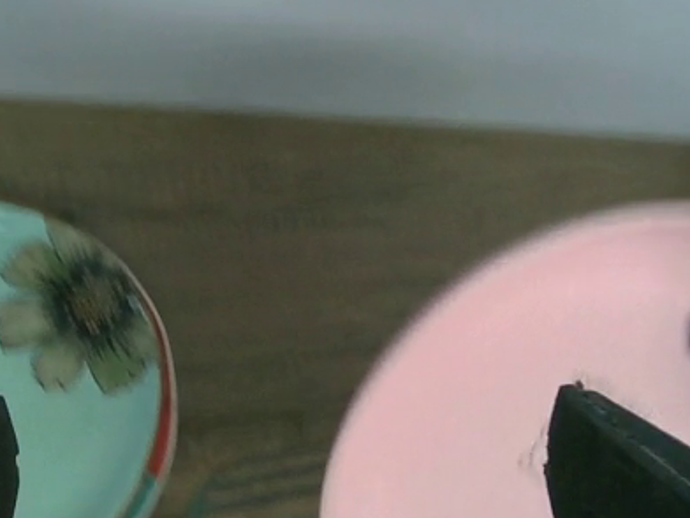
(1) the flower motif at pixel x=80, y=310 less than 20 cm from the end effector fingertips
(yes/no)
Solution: no
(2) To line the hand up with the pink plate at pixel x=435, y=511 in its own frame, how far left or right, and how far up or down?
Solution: right: 5.5 cm; down: 13.3 cm
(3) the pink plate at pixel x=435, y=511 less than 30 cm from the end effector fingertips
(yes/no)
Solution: yes
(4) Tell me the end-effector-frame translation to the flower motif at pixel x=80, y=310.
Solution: left: 11.0 cm; down: 15.3 cm; forward: 24.5 cm
